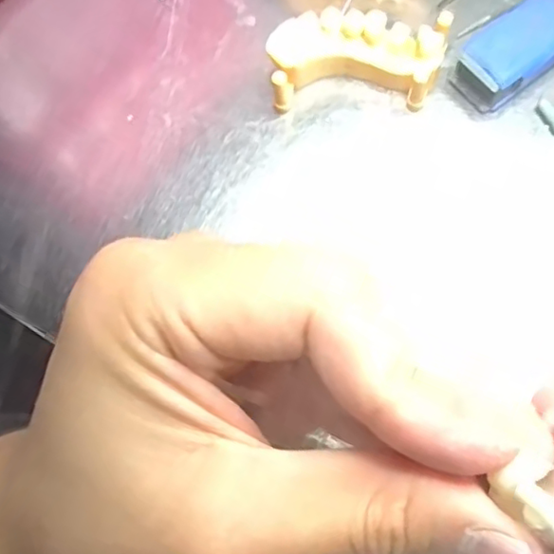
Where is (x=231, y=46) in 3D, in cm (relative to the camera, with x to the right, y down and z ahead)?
(-1.6, -8.7, 22.8)

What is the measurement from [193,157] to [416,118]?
0.267 ft

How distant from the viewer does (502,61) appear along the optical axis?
0.20 m

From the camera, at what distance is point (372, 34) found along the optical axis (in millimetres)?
205

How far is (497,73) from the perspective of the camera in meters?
0.20

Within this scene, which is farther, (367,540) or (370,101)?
(370,101)

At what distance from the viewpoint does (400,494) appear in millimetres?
105

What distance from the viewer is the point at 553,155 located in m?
0.20

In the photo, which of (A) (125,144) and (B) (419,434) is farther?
(A) (125,144)

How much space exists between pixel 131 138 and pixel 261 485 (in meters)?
0.15

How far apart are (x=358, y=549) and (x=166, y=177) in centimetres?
14.6

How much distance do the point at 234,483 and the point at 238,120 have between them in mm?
143

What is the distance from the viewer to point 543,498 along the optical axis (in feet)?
0.30

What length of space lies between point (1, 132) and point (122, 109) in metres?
0.04

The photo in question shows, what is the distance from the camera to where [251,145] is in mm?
215

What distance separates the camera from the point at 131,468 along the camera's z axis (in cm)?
11.5

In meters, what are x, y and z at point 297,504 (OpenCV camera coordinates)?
(0.004, 0.042, 0.108)

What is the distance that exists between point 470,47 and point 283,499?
0.542ft

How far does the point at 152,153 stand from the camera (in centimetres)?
21.6

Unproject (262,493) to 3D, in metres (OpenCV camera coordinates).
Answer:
(-0.003, 0.040, 0.110)

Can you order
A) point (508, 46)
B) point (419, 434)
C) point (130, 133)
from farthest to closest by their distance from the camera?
1. point (130, 133)
2. point (508, 46)
3. point (419, 434)

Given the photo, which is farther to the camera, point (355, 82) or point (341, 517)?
point (355, 82)

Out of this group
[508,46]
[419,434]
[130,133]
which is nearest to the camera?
[419,434]
